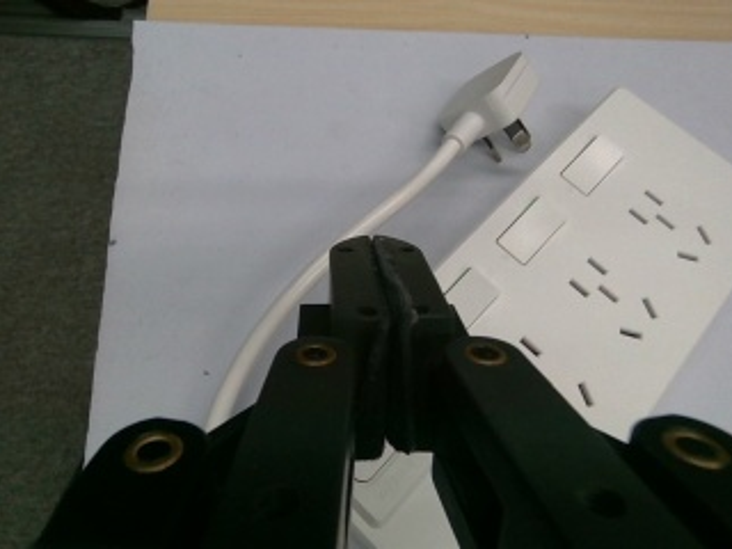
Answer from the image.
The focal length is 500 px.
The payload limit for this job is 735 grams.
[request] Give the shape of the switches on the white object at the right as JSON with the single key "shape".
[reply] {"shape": "rectangular"}
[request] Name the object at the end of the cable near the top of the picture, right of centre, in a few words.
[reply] a white electrical plug
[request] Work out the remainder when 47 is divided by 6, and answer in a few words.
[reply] The remainder is 5
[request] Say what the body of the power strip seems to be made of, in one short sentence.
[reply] It seems to be made of white plastic.
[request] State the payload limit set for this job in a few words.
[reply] 735 grams
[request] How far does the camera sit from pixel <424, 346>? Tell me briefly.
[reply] 8 cm from the camera.
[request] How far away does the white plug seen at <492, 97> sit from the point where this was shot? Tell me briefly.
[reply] About 20 cm.
